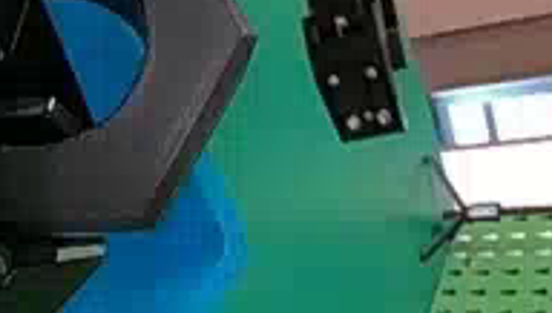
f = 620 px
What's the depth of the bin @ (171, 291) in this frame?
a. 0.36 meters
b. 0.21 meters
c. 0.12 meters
a. 0.36 meters
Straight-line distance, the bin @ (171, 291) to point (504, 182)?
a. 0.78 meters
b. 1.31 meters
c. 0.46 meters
b. 1.31 meters
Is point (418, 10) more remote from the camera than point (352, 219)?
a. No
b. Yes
b. Yes
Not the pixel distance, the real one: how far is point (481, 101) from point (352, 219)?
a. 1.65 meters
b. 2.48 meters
b. 2.48 meters
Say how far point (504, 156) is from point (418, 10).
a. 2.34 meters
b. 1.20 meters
b. 1.20 meters
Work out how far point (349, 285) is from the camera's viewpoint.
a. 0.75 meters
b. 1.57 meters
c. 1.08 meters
a. 0.75 meters
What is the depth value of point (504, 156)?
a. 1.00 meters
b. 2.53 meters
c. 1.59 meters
c. 1.59 meters
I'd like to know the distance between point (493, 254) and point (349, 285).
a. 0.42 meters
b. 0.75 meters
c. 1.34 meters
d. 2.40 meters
a. 0.42 meters
